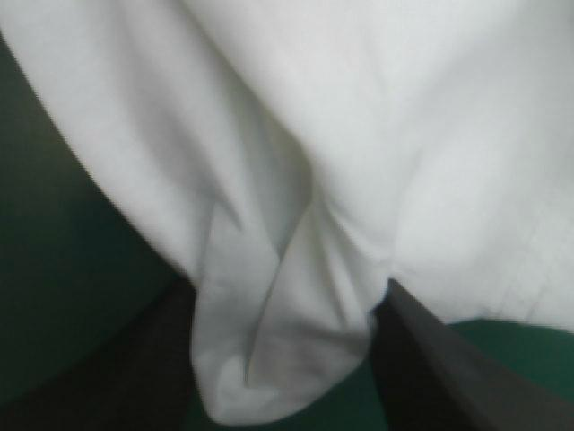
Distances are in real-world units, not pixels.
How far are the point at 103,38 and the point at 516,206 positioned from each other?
10.4cm

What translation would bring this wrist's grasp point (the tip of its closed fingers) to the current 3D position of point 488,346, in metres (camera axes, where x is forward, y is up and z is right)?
(0.004, -0.011, 0.055)

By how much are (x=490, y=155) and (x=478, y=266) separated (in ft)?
0.095

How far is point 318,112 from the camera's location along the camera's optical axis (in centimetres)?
9.5

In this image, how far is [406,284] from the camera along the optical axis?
0.389ft

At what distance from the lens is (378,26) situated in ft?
0.322

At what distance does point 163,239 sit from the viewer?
10.9 centimetres

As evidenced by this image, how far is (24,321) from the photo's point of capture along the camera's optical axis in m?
0.120

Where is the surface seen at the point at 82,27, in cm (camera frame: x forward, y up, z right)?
(9.4, 3.5, -4.2)

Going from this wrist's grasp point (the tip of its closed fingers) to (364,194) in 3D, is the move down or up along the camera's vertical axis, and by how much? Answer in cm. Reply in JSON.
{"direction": "up", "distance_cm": 3.1}

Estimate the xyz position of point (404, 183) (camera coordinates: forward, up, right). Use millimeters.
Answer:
(111, 2, 30)

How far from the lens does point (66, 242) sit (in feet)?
0.366

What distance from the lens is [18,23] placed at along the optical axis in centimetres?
9.2

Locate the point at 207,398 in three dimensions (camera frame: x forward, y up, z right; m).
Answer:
(0.117, -0.053, -0.020)

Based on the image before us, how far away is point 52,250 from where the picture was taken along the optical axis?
4.43 inches

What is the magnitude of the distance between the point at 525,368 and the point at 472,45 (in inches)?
3.55

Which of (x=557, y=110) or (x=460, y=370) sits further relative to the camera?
(x=557, y=110)

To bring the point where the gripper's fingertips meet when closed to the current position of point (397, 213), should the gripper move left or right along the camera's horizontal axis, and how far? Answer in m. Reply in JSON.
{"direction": "right", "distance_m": 0.027}

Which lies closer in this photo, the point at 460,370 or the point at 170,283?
the point at 460,370

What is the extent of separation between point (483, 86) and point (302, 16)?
0.046 meters

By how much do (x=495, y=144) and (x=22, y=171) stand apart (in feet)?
0.367

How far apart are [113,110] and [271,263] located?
0.052 m

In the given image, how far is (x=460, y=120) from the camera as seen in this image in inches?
4.24

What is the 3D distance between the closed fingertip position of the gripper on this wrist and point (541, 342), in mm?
70

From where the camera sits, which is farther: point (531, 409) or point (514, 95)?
point (514, 95)
